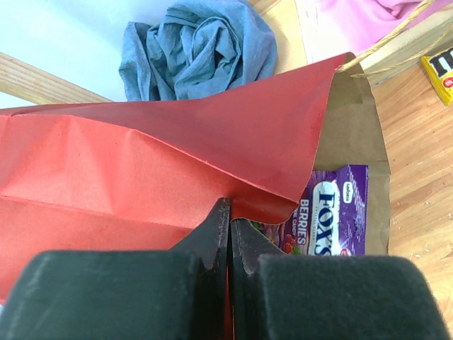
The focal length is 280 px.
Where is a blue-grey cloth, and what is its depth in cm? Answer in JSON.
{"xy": [209, 47], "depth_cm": 38.0}
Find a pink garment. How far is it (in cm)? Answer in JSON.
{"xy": [364, 21], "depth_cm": 35.3}
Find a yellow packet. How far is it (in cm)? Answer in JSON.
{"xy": [437, 65], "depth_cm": 30.6}
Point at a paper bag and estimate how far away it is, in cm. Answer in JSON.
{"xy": [110, 176], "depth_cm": 15.7}
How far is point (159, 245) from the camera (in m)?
0.151
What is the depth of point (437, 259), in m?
0.291
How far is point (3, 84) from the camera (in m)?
0.305
